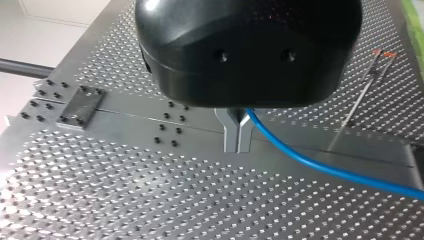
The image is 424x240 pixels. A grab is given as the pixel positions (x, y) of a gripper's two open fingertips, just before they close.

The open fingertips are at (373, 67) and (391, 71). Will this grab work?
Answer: No

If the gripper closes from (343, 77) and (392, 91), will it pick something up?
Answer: No

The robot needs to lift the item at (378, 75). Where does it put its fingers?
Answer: [[368, 60], [386, 77]]

